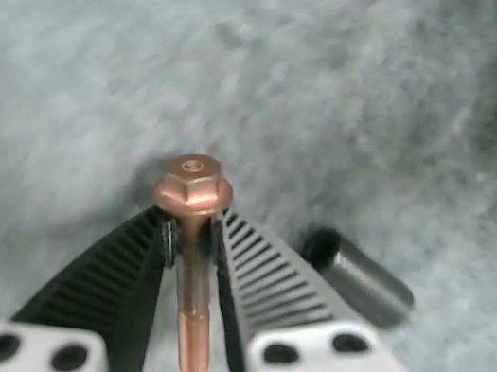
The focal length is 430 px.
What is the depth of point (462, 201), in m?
0.128
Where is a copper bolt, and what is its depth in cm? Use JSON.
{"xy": [192, 184], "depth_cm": 11.0}
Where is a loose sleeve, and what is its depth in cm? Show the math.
Position in the image: (358, 272)
Endpoints: (304, 236), (406, 318)
Span in pixels = √((406 - 304)² + (318 - 236)²) = 131 px
Real span ≈ 4.0 cm
Distance = focal length × real span / span in pixels = 430 × 4.0 / 131 = 13.1 cm
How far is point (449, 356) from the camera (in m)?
0.158
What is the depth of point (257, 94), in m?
0.117
